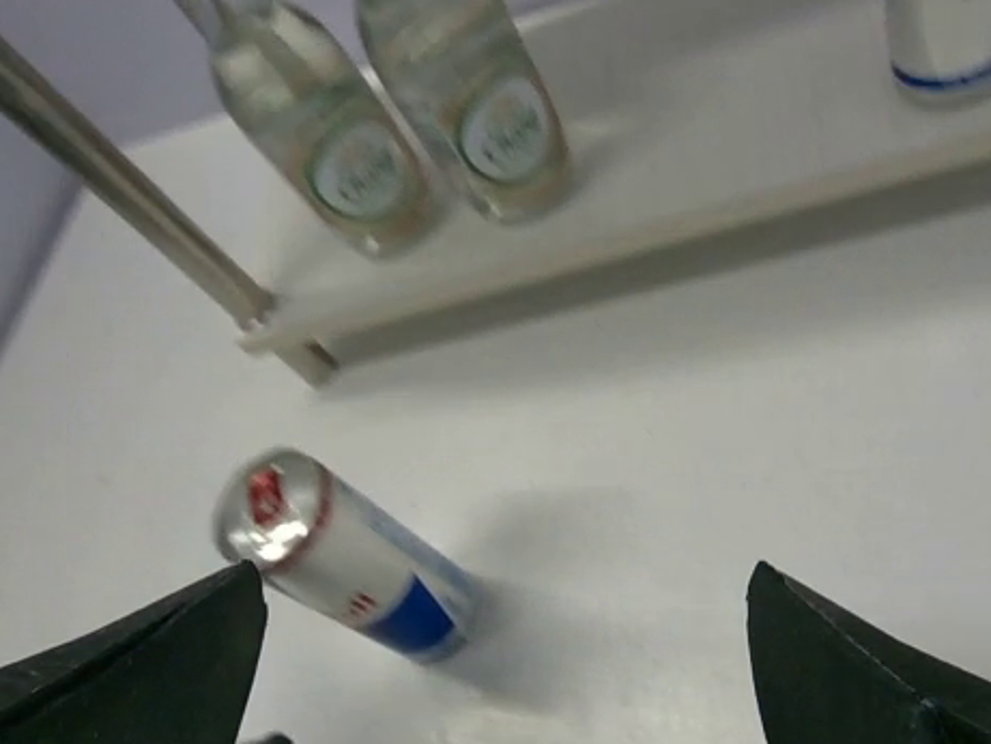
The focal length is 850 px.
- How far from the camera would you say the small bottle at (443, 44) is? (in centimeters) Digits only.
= 35.8
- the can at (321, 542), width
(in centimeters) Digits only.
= 4.8
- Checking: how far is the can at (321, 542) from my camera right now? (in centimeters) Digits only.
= 32.1
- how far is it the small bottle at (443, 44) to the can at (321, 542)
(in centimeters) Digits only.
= 21.8
